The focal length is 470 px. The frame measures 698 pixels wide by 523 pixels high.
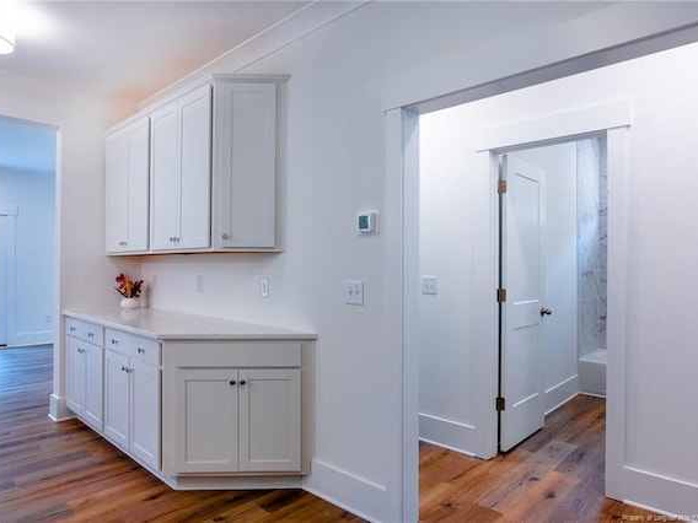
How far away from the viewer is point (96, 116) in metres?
3.92

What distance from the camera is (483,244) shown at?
9.84 feet

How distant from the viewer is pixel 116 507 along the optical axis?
2.40 meters

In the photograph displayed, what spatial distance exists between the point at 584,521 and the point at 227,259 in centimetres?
254

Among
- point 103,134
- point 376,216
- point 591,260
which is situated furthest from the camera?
point 591,260

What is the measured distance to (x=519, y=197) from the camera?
3.25m

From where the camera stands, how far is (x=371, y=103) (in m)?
2.31

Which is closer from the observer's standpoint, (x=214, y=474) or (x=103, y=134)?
(x=214, y=474)

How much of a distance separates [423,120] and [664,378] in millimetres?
2120

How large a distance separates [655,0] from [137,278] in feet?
13.2

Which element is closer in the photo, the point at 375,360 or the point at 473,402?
the point at 375,360

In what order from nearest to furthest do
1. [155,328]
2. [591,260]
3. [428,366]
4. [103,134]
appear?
1. [155,328]
2. [428,366]
3. [103,134]
4. [591,260]

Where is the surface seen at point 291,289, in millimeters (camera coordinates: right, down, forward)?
(-327, 159, 2730)

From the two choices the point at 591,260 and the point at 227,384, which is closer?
the point at 227,384

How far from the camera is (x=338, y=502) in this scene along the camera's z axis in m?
2.39

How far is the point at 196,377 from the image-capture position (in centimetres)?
253

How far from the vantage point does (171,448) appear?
254 centimetres

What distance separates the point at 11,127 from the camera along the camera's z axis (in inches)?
186

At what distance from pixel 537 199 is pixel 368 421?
2188 mm

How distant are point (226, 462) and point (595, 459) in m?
2.25

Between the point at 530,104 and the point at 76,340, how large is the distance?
3.55 meters

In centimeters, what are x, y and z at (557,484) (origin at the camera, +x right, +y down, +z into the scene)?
(117, 125, 263)

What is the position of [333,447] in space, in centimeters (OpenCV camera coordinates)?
(-8, 96, 246)
